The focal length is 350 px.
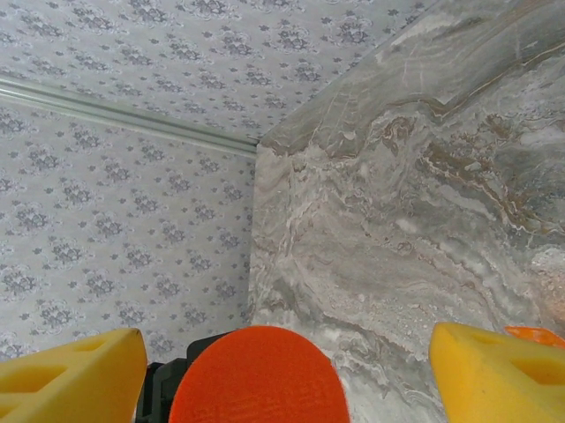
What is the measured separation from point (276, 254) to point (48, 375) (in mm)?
595

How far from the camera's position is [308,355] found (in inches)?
4.11

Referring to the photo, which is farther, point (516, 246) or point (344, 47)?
point (344, 47)

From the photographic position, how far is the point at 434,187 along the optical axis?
1.222ft

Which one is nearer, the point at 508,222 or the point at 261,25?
the point at 508,222

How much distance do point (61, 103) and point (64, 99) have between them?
0.010 m

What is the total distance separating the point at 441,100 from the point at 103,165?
63.9 centimetres

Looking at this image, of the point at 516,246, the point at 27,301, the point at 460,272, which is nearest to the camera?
the point at 516,246

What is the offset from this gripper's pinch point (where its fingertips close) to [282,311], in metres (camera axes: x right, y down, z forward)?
(-0.004, 0.143, 0.523)

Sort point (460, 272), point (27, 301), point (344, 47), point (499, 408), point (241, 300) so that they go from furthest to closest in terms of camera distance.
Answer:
point (241, 300) → point (27, 301) → point (344, 47) → point (460, 272) → point (499, 408)

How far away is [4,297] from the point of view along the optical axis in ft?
1.955

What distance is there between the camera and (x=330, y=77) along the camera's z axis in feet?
1.948

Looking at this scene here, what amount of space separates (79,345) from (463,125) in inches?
14.88

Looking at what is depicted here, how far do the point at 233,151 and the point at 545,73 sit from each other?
661mm

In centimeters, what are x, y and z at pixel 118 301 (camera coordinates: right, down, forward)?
(-32.9, 18.0, 68.3)

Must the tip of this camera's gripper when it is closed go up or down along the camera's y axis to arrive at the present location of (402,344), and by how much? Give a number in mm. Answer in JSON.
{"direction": "down", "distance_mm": 112}

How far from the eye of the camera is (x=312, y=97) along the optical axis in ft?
2.152

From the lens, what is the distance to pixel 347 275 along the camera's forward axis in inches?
18.78

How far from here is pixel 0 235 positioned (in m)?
0.608

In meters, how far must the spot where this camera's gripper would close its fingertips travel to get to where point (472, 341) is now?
0.045

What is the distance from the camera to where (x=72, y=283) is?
2.129 ft

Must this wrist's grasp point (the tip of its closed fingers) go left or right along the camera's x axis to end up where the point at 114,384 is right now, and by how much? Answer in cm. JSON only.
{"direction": "left", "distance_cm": 4.0}

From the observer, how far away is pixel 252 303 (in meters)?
0.727

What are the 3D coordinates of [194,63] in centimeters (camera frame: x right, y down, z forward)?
(-14.9, -24.9, 57.2)

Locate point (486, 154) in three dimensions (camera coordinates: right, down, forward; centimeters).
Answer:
(19.4, -5.5, 32.6)

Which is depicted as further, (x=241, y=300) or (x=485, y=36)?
(x=241, y=300)

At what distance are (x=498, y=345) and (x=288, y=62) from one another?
0.555m
